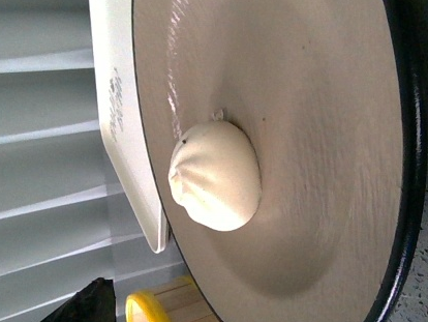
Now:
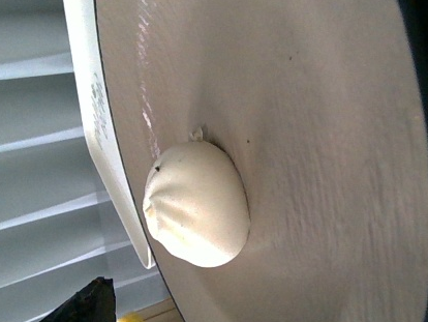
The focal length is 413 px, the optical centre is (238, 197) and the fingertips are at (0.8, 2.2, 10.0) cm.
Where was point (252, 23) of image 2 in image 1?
[273, 18]
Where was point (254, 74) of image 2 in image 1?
[272, 61]
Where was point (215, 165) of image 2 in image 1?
[234, 140]
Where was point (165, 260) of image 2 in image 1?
[185, 226]
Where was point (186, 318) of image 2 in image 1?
[199, 282]
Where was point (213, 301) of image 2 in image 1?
[226, 263]
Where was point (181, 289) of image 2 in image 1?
[197, 254]
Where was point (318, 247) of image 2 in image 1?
[320, 205]
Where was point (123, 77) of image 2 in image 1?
[152, 66]
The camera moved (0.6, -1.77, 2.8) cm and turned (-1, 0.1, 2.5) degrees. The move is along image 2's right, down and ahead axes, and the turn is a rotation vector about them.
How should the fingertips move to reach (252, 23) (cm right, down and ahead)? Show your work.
Match in image 1: (273, 18)
Lens distortion: small
Without the rotation = (273, 18) rotated by (1, -0.1, -2.5) degrees = (264, 8)
Disparity in y = 8 - 23 = -15 px
Pixels from centre = 8 - 197 = -189 px
Depth = (focal length * move down - pixels from centre * move ahead) / disparity = (413 * (-1.77) - (-189) * 2.8) / (-15) = (-731.01 - (-529.2)) / (-15) = -201.81 / (-15) = 13.5 cm
Right of the camera = (x - centre x) * depth / focal length = (252 - 238) * 13.5 / 413 = 0.5 cm
Down from the camera = (y - centre y) * depth / focal length = (23 - 197) * 13.5 / 413 = -5.7 cm
Offset = (right, down, depth) - fingertips = (0.5, -5.7, 13.5) - (0.8, 2.2, 10.0) = (-0.3, -7.9, 3.5) cm
If I closed now, would that point be between the fingertips? no
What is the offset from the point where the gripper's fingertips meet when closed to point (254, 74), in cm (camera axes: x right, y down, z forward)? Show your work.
Match in image 1: (272, 61)
Lens distortion: small
Without the rotation = (272, 61) rotated by (1, -0.1, -2.5) degrees = (265, 52)
Disparity in y = 52 - 74 = -22 px
Pixels from centre = 52 - 197 = -145 px
Depth = (focal length * move down - pixels from centre * move ahead) / disparity = (413 * (-1.77) - (-145) * 2.8) / (-22) = (-731.01 - (-406)) / (-22) = -325.01 / (-22) = 14.8 cm
Right of the camera = (x - centre x) * depth / focal length = (254 - 238) * 14.8 / 413 = 0.6 cm
Down from the camera = (y - centre y) * depth / focal length = (74 - 197) * 14.8 / 413 = -4.4 cm
Offset = (right, down, depth) - fingertips = (0.6, -4.4, 14.8) - (0.8, 2.2, 10.0) = (-0.2, -6.6, 4.8) cm
If I closed now, would that point be between the fingertips? no
